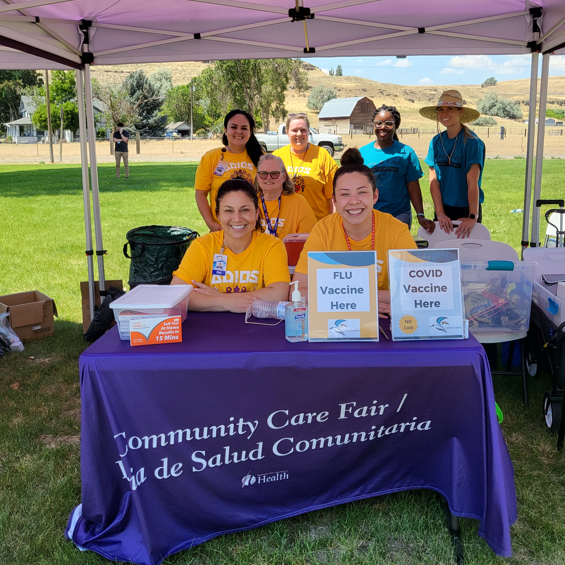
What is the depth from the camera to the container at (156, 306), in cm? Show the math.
Opposite edges: (114, 317), (192, 289)
True size across the line of sight ≈ 27.6 cm
Size in pixels = sqrt((192 - 114)^2 + (317 - 289)^2) = 83 px
Focal length ≈ 640 px
Depth = focal length * true size / size in pixels = 640 * 27.6 / 83 = 212.8 cm
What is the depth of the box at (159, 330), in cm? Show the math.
Opposite edges: (130, 332), (181, 328)
True size across the line of sight ≈ 16.2 cm
Size in pixels = sqrt((181 - 130)^2 + (332 - 328)^2) = 51 px
Depth = focal length * true size / size in pixels = 640 * 16.2 / 51 = 203.3 cm
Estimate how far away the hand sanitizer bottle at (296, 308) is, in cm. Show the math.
Opposite edges: (294, 281), (297, 342)
True size across the line of sight ≈ 19.0 cm
Size in pixels = sqrt((297 - 294)^2 + (342 - 281)^2) = 61 px
Depth = focal length * true size / size in pixels = 640 * 19.0 / 61 = 199.3 cm
